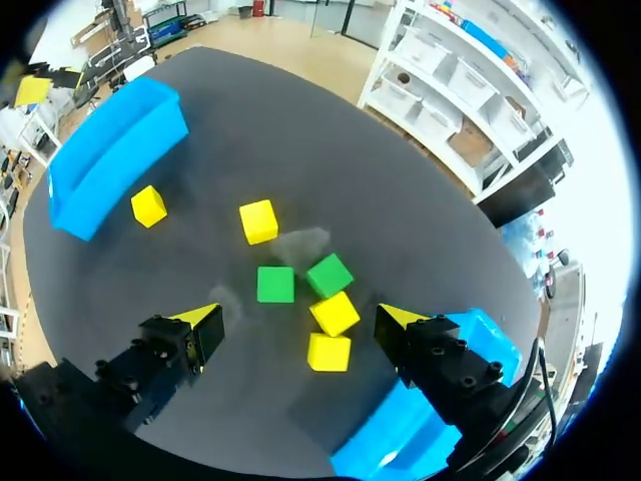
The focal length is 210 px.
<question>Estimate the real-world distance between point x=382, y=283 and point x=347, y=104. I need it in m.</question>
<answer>0.278</answer>
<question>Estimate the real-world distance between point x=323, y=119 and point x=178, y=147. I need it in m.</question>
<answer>0.209</answer>
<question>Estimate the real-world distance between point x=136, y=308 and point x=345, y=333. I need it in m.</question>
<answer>0.226</answer>
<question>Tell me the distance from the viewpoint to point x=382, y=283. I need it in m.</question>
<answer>0.209</answer>
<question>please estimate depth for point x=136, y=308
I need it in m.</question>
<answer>0.165</answer>
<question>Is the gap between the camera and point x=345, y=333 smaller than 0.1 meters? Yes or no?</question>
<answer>no</answer>
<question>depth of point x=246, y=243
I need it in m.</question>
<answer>0.206</answer>
